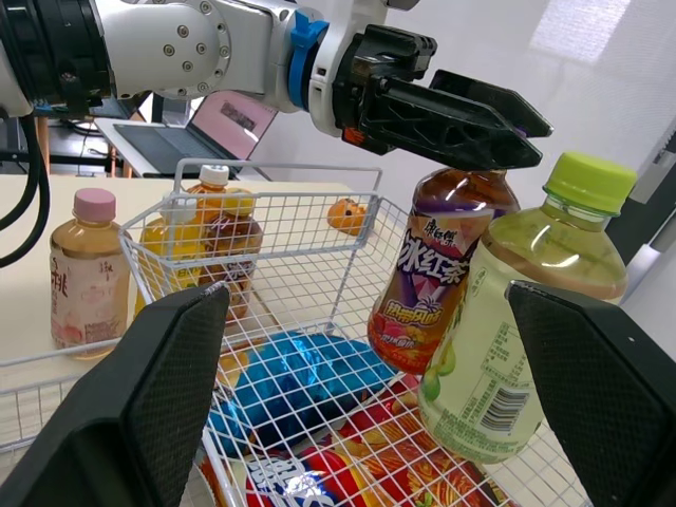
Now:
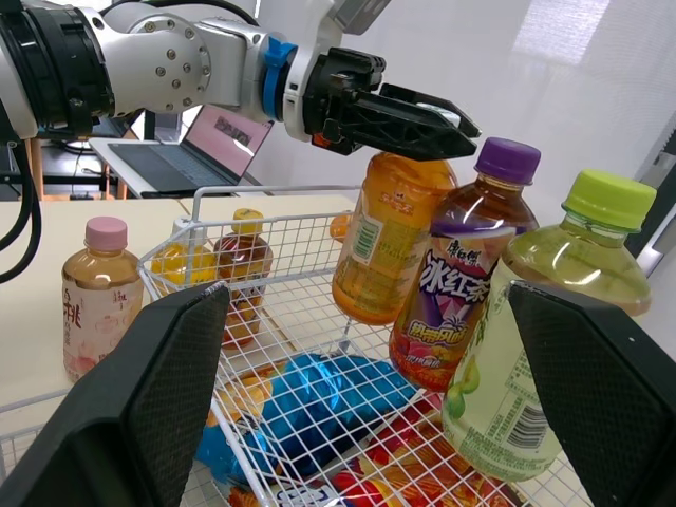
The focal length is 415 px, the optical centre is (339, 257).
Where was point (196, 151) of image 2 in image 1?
[202, 135]
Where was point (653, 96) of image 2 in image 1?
[661, 95]
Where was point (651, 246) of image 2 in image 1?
[649, 244]
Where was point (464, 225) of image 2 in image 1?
[444, 205]
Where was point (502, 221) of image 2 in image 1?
[484, 203]
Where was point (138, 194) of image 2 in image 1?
[141, 175]
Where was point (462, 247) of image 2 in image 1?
[438, 227]
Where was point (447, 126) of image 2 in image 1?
moved
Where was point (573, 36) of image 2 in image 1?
[583, 31]
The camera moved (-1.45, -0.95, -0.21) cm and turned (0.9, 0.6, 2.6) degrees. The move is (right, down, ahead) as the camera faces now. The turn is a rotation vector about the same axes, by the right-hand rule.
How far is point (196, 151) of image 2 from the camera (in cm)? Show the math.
Same point in image 1: (202, 135)
Lens distortion: small
Corrected for the turn = (202, 135) rotated by (-0.9, -0.6, -2.6) degrees = (193, 148)
Disparity in x = 193 - 196 = -3 px, too small to triangulate
Estimated depth ~ 126.0 cm
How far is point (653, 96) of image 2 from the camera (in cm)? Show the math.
Same point in image 1: (661, 95)
Lens distortion: too large to triangulate
Estimated depth ~ 61.2 cm
